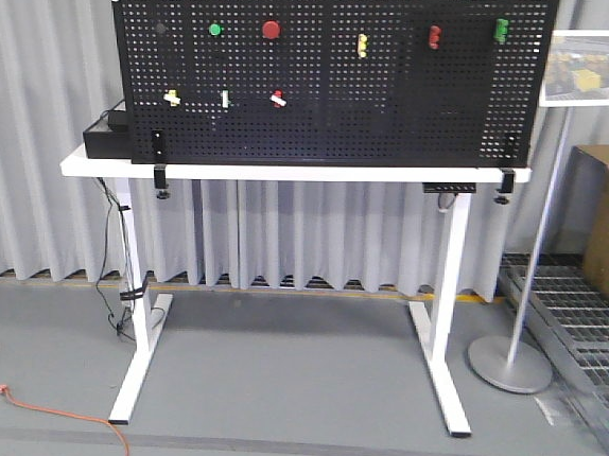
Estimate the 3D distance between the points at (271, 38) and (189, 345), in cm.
125.3
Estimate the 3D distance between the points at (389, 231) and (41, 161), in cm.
146.7
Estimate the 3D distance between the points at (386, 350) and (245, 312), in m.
0.603
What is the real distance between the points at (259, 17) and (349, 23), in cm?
20.2
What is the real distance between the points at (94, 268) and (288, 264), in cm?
85.1
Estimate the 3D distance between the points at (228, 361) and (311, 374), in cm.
31.3
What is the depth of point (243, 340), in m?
2.007
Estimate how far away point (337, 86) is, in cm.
121.6
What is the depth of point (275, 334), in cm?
201.2
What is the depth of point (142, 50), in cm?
120.9
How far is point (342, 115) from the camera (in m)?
1.247
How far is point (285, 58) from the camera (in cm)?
120.4
